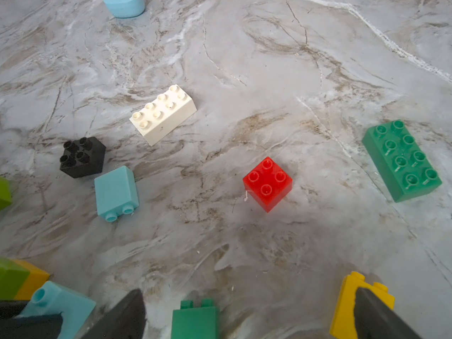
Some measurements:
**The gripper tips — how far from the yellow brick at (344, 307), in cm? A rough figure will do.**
approximately 10 centimeters

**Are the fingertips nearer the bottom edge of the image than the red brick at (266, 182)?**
yes

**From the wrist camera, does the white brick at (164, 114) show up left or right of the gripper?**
left

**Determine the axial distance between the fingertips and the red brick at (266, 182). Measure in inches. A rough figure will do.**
approximately 5 inches

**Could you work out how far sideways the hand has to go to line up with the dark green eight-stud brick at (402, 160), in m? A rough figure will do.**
right by 0.12 meters

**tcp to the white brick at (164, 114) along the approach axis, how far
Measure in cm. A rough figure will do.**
approximately 19 centimeters

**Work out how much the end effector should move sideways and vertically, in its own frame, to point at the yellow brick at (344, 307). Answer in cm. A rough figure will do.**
right by 6 centimeters, then down by 7 centimeters

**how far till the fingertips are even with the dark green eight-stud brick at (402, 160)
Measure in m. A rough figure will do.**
approximately 0.12 meters

